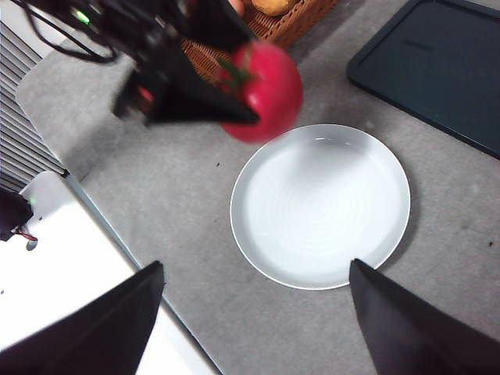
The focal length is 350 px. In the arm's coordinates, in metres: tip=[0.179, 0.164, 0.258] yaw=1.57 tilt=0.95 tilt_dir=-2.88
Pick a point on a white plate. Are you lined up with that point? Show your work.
White plate: pixel (320, 199)
Where the gripper would land, going straight down: (346, 348)
Gap right in the image: about -0.007 m
Gap up in the image: about 0.145 m
Image right, in the arm's axes = (cos(yaw), sin(yaw)) = (cos(1.57), sin(1.57)) = (0.001, 1.000)
Image up, in the arm's axes = (-sin(yaw), cos(yaw)) = (-1.000, 0.001)
Move = gap right * image right + gap up * image up = -0.007 * (0.001, 1.000) + 0.145 * (-1.000, 0.001) = (-0.145, -0.007) m
New position = tip + move = (0.179, 0.164) + (-0.145, -0.007) = (0.034, 0.157) m
Distance to move = sqrt((-0.145)^2 + (-0.007)^2) = 0.145 m
Lined up (within 0.02 m)? 0.145 >= 0.02, so no
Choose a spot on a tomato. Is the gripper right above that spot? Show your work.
Tomato: pixel (269, 89)
Where the gripper would land, going straight down: (346, 348)
Gap right in the image: about -0.010 m
Gap up in the image: about 0.145 m
Image right, in the arm's axes = (cos(yaw), sin(yaw)) = (cos(1.57), sin(1.57)) = (0.001, 1.000)
Image up, in the arm's axes = (-sin(yaw), cos(yaw)) = (-1.000, 0.001)
Move = gap right * image right + gap up * image up = -0.010 * (0.001, 1.000) + 0.145 * (-1.000, 0.001) = (-0.145, -0.010) m
New position = tip + move = (0.179, 0.164) + (-0.145, -0.010) = (0.034, 0.154) m
Distance to move = sqrt((-0.145)^2 + (-0.010)^2) = 0.145 m
Lined up (within 0.02 m)? 0.145 >= 0.02, so no
